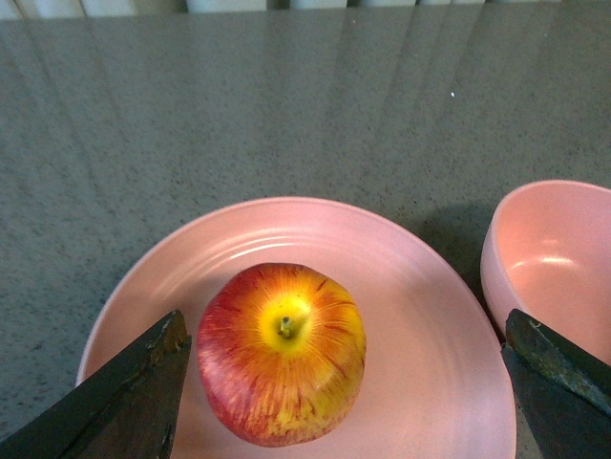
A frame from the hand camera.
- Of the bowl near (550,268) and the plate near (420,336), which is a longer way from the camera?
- I'd go with the bowl.
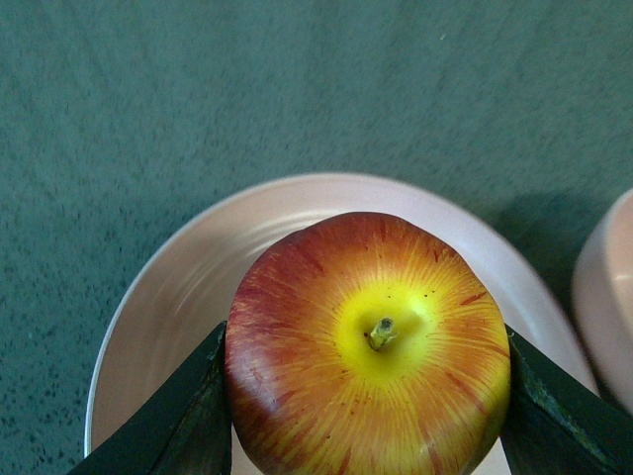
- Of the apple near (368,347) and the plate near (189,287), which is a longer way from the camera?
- I'd go with the plate.
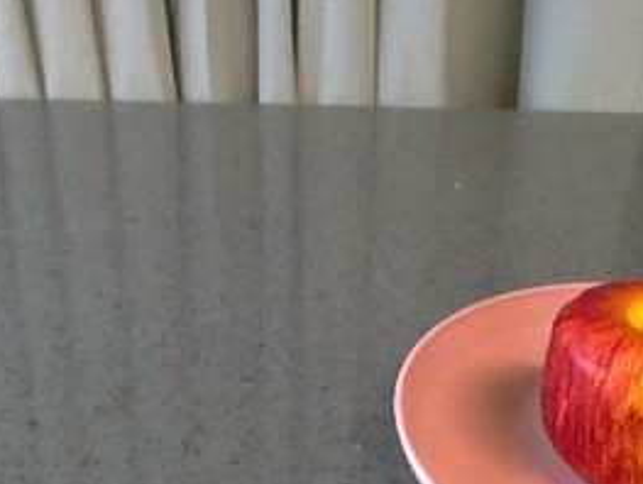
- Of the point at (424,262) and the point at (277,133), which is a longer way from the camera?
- I'd go with the point at (277,133).
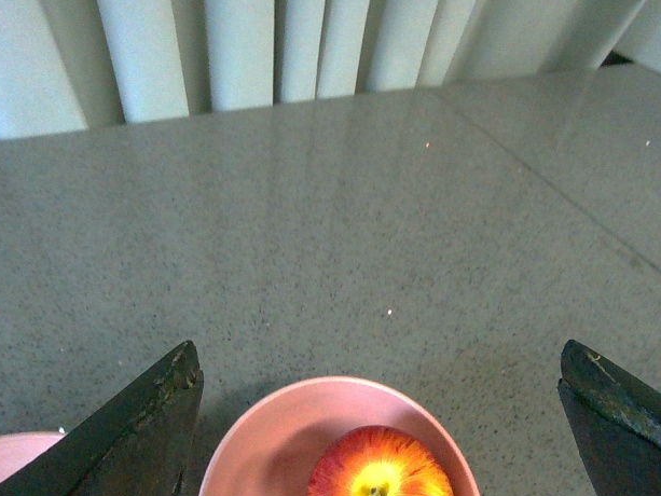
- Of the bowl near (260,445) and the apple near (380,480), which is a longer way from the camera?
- I'd go with the bowl.
